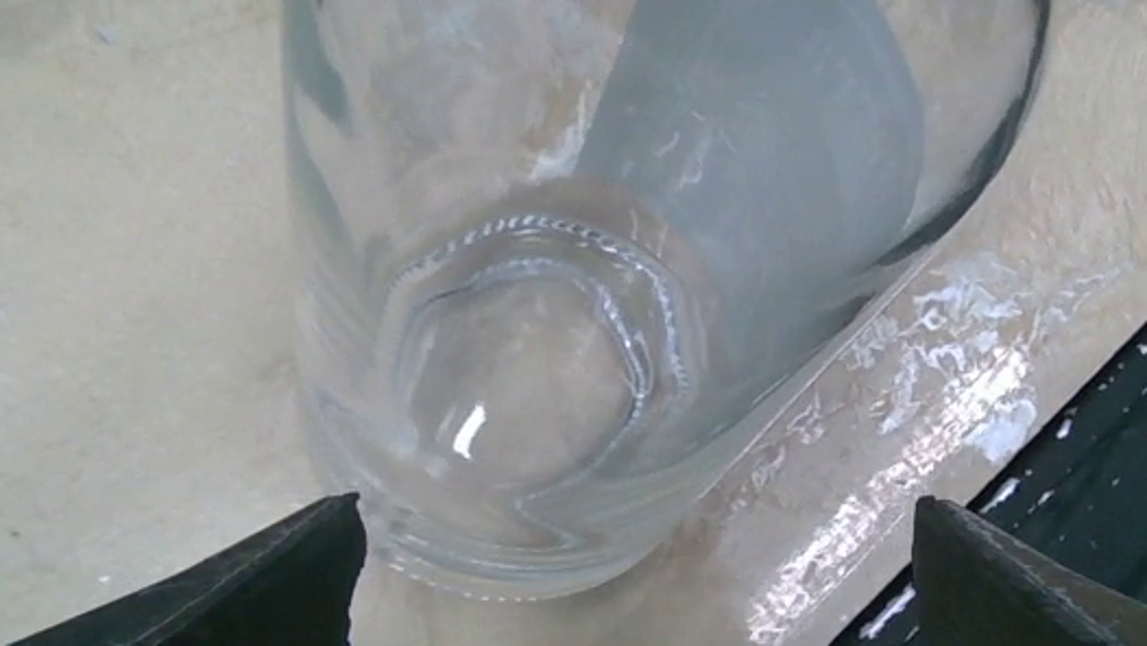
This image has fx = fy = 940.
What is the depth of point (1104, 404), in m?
0.252
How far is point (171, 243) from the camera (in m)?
0.231
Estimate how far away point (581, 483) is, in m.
0.230
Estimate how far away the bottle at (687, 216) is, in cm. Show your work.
Actual span ≈ 17.6 cm
Opposite edges: (295, 216), (960, 216)
Span in the image = 960 - 295 = 665 px
Depth = focal length * actual span / span in the image = 940 * 17.6 / 665 = 24.9 cm
